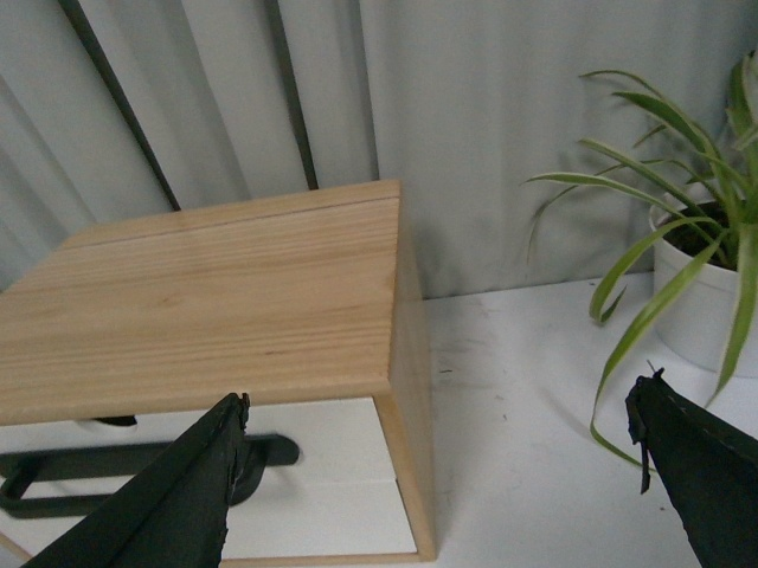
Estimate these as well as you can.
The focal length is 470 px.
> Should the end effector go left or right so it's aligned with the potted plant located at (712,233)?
right
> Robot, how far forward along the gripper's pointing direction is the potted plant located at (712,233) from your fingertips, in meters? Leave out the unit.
0.319
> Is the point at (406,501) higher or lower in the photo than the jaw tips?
lower
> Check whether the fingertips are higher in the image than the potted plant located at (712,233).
no
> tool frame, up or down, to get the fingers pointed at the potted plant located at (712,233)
down
